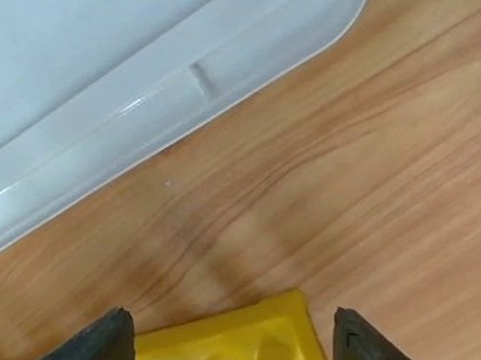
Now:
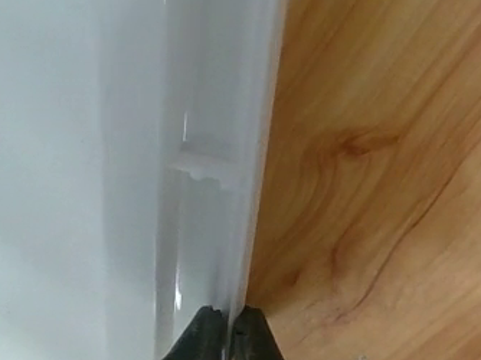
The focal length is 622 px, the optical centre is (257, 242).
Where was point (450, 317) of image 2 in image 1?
[227, 161]
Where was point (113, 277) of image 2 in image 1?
[31, 86]
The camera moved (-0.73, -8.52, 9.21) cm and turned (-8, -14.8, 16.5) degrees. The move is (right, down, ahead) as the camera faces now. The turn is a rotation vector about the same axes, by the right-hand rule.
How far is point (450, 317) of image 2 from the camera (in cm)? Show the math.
Match in image 1: (227, 161)
Lens distortion: small
With the camera's turn undone = (227, 161) rotated by (8, 14.8, -16.5) degrees = (353, 58)
Shift in y = 58 − 317 = -259 px
Pixels from centre = 58 − 242 = -184 px
Depth = (focal length × move down − pixels from centre × move ahead) / shift = (622 × (-8.52) − (-184) × 9.21) / (-259) = (-5299.44 − (-1694.64)) / (-259) = -3604.8 / (-259) = 13.9 cm
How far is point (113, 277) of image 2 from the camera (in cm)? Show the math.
Match in image 1: (31, 86)
Lens distortion: small
With the camera's turn undone = (31, 86) rotated by (8, 14.8, -16.5) degrees = (148, 52)
Shift in y = 52 − 277 = -225 px
Pixels from centre = 52 − 242 = -190 px
Depth = (focal length × move down − pixels from centre × move ahead) / shift = (622 × (-8.52) − (-190) × 9.21) / (-225) = (-5299.44 − (-1749.9)) / (-225) = -3549.54 / (-225) = 15.8 cm
